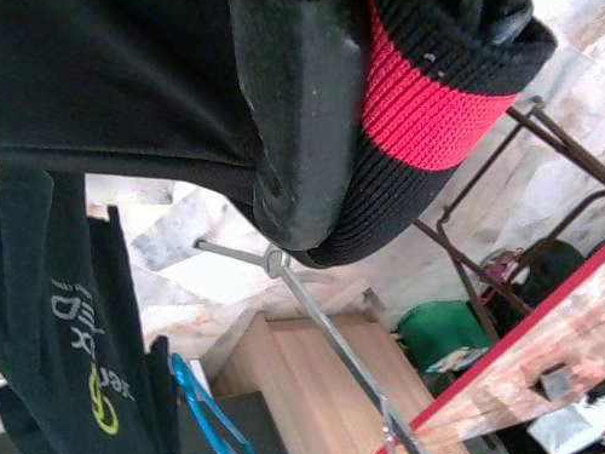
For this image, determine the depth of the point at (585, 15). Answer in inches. Approximately 53.4in.
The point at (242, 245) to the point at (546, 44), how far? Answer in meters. Approximately 1.301m.
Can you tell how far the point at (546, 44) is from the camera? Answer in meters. Approximately 0.064m.
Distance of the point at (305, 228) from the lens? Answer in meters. Approximately 0.086m.
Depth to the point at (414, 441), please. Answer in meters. Approximately 0.838m.
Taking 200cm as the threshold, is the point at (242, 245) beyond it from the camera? No.
